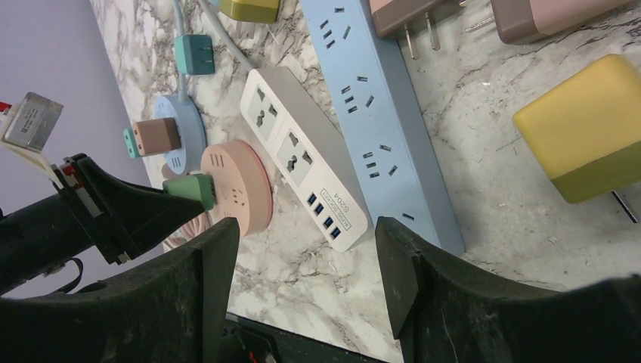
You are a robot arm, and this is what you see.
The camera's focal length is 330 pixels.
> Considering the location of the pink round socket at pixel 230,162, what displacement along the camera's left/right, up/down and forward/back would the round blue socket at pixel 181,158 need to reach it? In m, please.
Right: 0.094 m, down: 0.013 m and back: 0.101 m
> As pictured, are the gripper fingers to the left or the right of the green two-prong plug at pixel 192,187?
Right
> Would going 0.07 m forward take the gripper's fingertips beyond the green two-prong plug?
No
